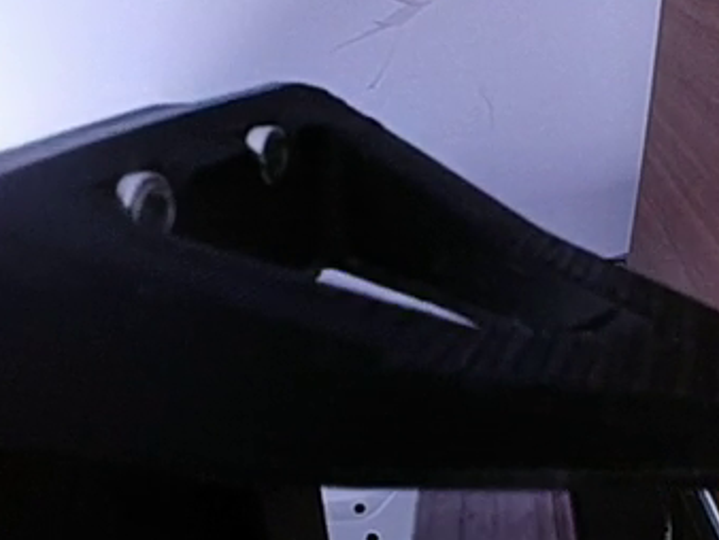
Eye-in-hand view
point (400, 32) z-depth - 45.3 centimetres
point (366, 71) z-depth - 47.0 centimetres
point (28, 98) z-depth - 48.4 centimetres
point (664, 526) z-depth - 38.2 centimetres
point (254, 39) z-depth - 46.3 centimetres
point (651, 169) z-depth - 42.1 centimetres
